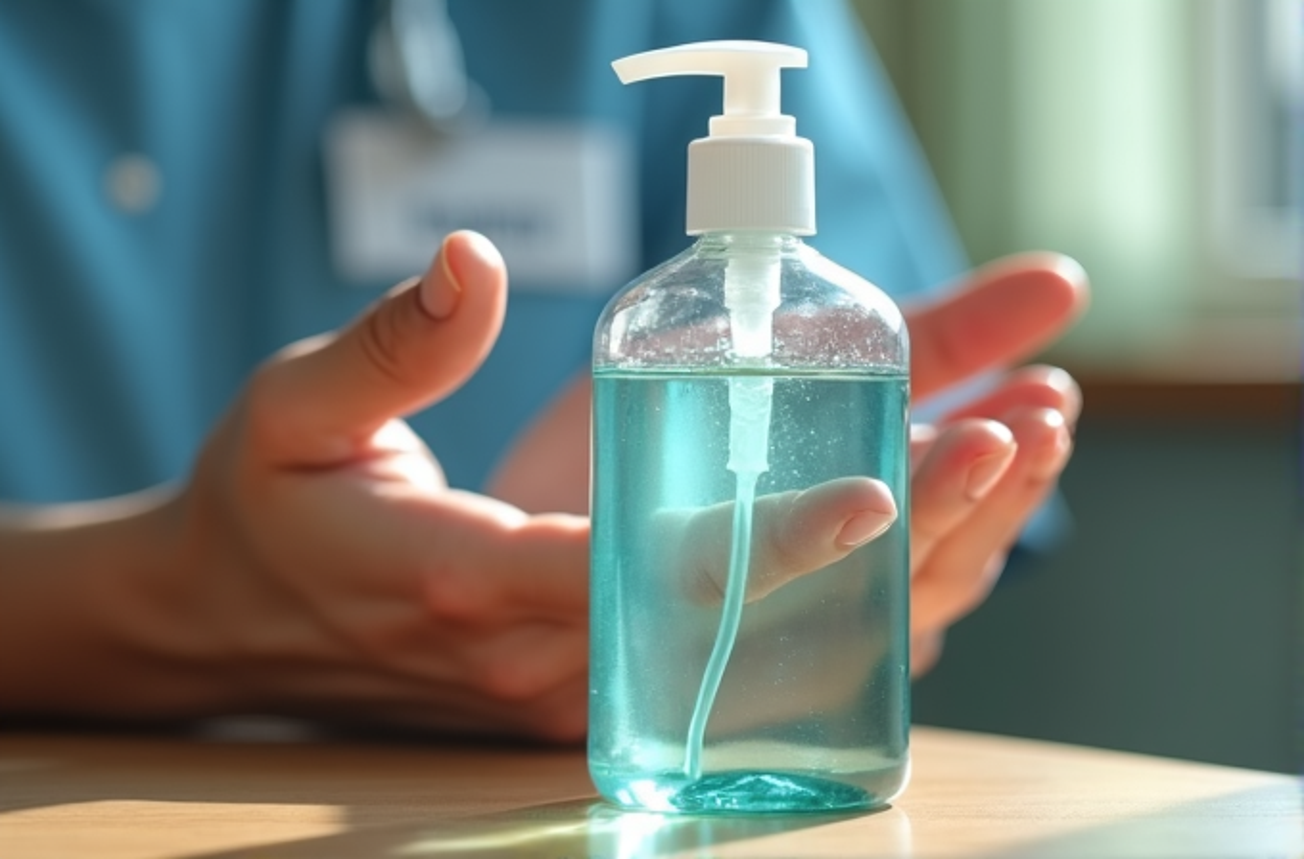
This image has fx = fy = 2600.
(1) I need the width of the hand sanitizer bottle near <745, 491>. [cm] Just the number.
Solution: 6.2
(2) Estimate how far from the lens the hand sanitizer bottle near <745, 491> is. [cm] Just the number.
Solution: 51.7
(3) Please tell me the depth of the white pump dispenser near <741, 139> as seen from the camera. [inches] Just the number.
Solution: 20.7
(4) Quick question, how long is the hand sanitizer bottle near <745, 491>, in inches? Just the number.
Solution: 6.1
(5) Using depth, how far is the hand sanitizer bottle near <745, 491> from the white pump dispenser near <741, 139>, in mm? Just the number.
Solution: 72
